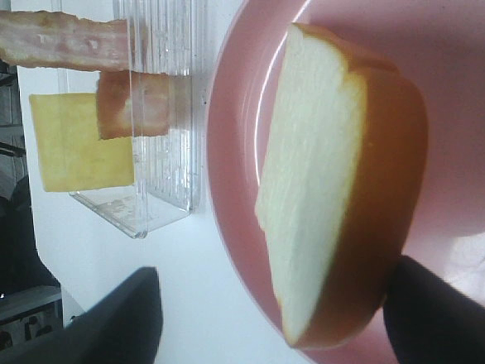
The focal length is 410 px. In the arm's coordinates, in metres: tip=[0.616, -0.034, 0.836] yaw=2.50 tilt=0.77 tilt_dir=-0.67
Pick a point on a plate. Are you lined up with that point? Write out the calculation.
Plate: at (462, 50)
Spot straight below the gripper: (413, 200)
Gap right in the image ≈ 0.010 m
Gap up in the image ≈ 0.065 m
Image right, in the arm's axes = (cos(yaw), sin(yaw)) = (cos(2.50), sin(2.50)) = (-0.801, 0.598)
Image up, in the arm's axes = (-sin(yaw), cos(yaw)) = (-0.598, -0.801)
Move = gap right · image right + gap up · image up = 0.010 · (-0.801, 0.598) + 0.065 · (-0.598, -0.801) = (-0.047, -0.046) m
Target = tip + move = (0.616, -0.034) + (-0.047, -0.046) = (0.569, -0.080) m
Distance to move = √((-0.047)² + (-0.046)²) = 0.066 m
Lined up (within 0.02 m)? 0.066 ≥ 0.02, so no
